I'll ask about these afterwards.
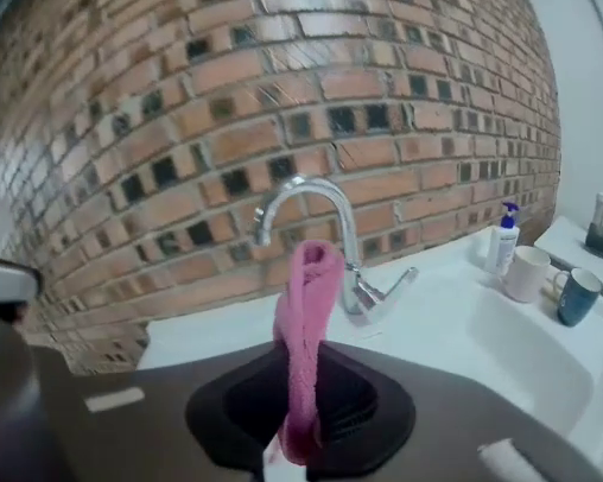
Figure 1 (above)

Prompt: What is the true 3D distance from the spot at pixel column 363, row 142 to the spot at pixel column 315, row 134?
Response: 3.4 inches

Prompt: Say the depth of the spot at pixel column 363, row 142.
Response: 11.0 inches

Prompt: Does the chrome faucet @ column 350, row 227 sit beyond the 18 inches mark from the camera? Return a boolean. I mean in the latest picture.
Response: false

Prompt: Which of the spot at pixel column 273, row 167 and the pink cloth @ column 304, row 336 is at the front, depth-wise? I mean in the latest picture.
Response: the pink cloth @ column 304, row 336

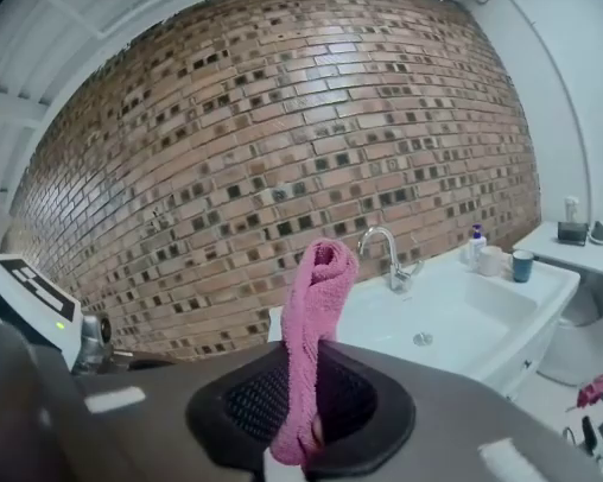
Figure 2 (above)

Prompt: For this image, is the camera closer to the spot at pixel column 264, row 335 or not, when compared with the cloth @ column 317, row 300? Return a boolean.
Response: false

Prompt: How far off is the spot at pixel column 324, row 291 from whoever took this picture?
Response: 3.9 inches

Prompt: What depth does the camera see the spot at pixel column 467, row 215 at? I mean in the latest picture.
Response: 24.8 inches

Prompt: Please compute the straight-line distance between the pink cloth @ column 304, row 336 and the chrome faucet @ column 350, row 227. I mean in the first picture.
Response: 7.6 inches

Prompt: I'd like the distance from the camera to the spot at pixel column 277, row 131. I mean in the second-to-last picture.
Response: 10.2 inches

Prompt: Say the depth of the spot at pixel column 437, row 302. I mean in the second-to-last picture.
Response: 11.4 inches

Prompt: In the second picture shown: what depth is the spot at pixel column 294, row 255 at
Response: 25.4 inches

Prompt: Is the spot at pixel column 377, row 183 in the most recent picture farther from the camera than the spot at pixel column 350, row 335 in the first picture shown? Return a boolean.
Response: true

